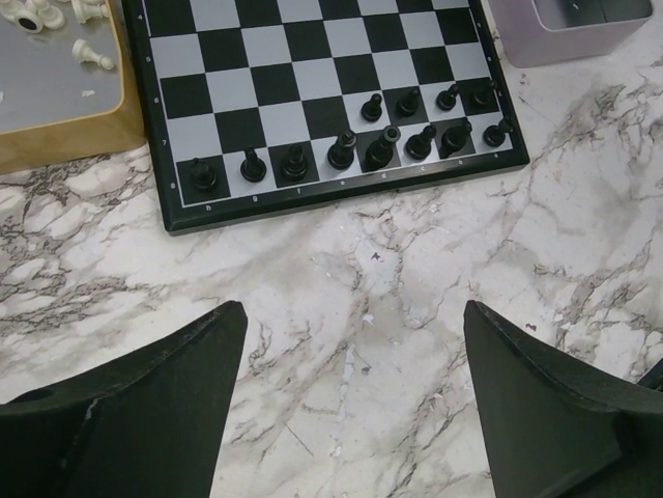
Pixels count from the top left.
Of the gold tin at (46, 140) and the marble table at (574, 239), which sits deeper in the scene?
Answer:
the marble table
Give me the depth of the point at (261, 121).
Answer:
33 cm
The point at (655, 87) nearer to the lens than the point at (392, 138)? Answer yes or no.
Answer:
no
Distance of the point at (522, 76) from the lens?
Answer:
38 cm
Give the depth of the point at (520, 291) relative to the camera.
Answer:
35 cm
Depth of the point at (472, 155) from the viewer?
Answer:
35 cm
What is the true 3D distance from the point at (655, 87) to the gold tin at (46, 140)?
Answer:
50 cm
